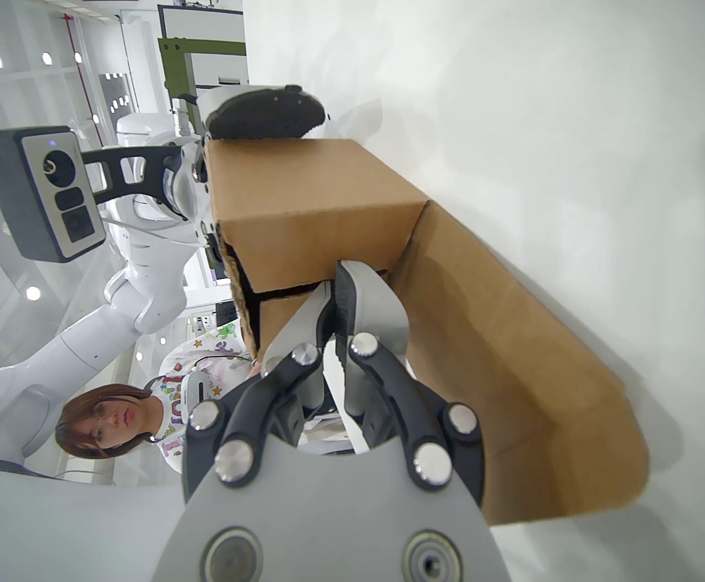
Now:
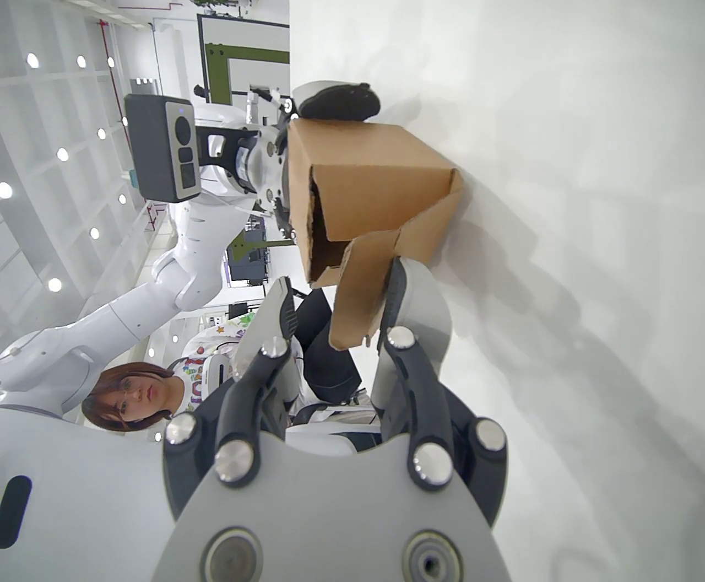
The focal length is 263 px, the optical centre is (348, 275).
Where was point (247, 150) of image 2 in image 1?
[171, 173]
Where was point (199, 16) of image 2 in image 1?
[160, 7]
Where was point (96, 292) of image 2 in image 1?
[76, 299]
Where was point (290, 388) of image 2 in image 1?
on the gripper
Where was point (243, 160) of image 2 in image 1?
[169, 185]
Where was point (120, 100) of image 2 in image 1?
[89, 97]
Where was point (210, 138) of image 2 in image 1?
[124, 161]
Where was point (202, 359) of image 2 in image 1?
[180, 376]
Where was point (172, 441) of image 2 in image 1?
on the gripper
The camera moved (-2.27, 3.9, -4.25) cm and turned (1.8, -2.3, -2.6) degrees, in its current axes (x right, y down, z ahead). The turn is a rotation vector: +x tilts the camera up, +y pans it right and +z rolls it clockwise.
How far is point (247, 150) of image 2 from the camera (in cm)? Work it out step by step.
Match in image 1: (171, 173)
Lens distortion: small
With the camera's turn undone = (171, 173) rotated by (-1.8, 2.3, 2.6) degrees = (192, 177)
Disparity in x = 192 - 247 = -55 px
Pixels from centre = 192 - 348 = -156 px
Depth = (focal length × move right - pixels from centre × move ahead) / disparity = (263 × (-2.27) - (-156) × (-4.25)) / (-55) = (-597.01 - 663) / (-55) = -1260.01 / (-55) = 22.9 cm
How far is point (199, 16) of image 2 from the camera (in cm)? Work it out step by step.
Match in image 1: (160, 7)
Lens distortion: too large to triangulate
Depth ≈ 105.8 cm
